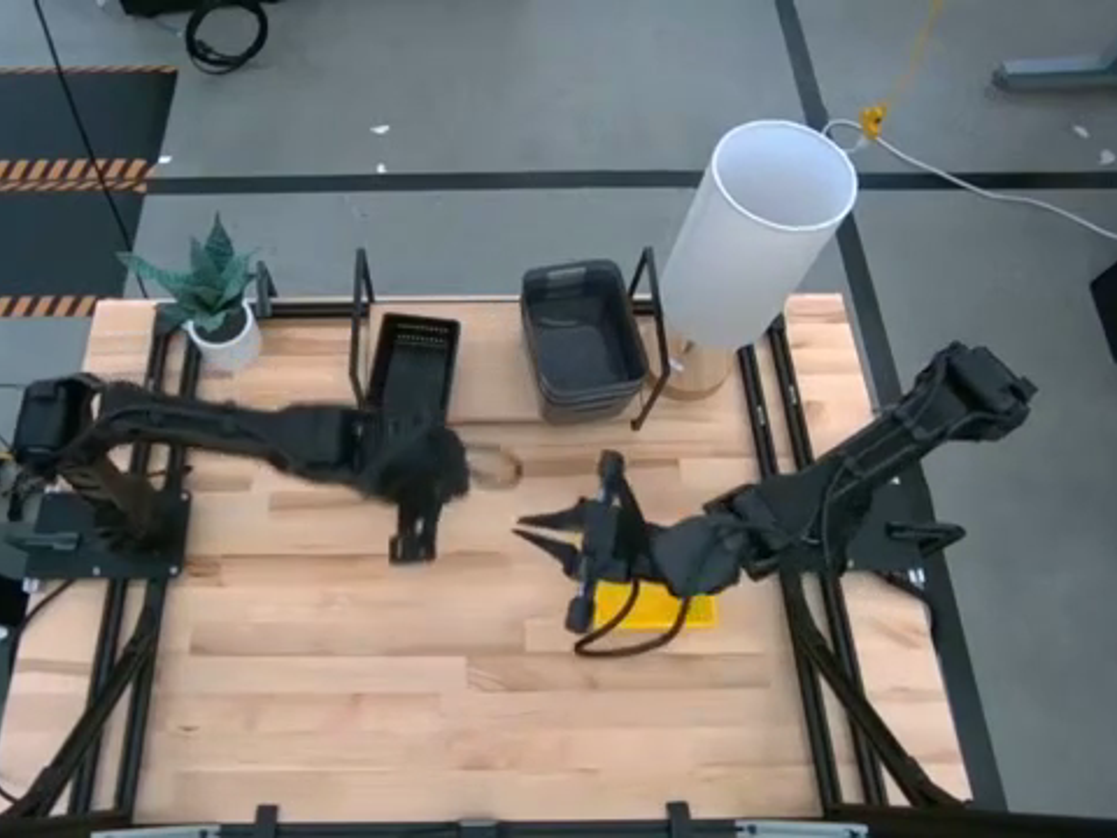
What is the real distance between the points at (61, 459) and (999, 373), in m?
0.863
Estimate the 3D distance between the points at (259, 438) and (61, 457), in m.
0.173
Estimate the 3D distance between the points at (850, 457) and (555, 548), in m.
0.283
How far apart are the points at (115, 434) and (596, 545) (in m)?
0.440
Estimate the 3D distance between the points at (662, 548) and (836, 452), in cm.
18.0
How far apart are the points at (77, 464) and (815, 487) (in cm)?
67.5
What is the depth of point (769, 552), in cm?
67.0
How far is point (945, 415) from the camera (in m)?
0.646
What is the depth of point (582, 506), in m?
0.730
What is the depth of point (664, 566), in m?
0.691
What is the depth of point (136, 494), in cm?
90.3
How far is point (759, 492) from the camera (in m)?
0.686
